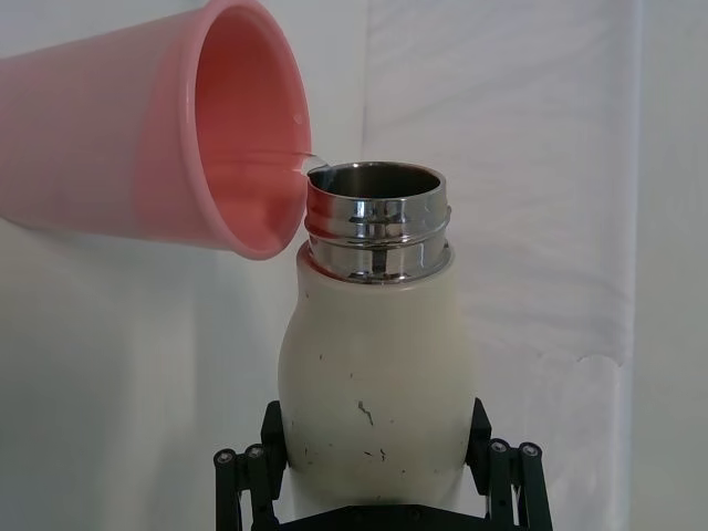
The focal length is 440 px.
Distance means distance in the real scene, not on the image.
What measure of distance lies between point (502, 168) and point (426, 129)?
100 mm

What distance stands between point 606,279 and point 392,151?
0.274 meters

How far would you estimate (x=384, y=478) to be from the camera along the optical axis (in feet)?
0.447

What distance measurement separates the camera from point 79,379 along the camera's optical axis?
15.2 centimetres

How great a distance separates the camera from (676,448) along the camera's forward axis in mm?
463

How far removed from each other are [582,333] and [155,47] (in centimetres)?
45.5

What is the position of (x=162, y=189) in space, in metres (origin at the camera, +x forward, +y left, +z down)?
(0.099, 0.044, -0.019)

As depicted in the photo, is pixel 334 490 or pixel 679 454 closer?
pixel 334 490

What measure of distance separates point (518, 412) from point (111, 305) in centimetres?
41.5

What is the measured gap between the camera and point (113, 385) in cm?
16.6

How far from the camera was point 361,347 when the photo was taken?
0.401 feet

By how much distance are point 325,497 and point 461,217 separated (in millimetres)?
390

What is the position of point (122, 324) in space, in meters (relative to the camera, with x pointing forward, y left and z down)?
(0.170, 0.092, 0.020)

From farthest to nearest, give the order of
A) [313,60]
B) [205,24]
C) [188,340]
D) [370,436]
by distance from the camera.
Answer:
[313,60] > [188,340] > [370,436] > [205,24]

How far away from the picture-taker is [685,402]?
0.463 meters

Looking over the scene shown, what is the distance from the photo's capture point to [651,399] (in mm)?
472

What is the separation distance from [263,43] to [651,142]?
47.3cm

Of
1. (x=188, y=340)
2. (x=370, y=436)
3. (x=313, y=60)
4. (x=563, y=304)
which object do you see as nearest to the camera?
(x=370, y=436)

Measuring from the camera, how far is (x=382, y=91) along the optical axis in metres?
0.535

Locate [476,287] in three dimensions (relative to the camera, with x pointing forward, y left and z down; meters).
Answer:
(0.477, -0.131, 0.016)

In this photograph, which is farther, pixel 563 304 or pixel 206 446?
pixel 563 304

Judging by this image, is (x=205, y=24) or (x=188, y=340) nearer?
(x=205, y=24)

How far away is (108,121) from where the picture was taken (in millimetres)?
98
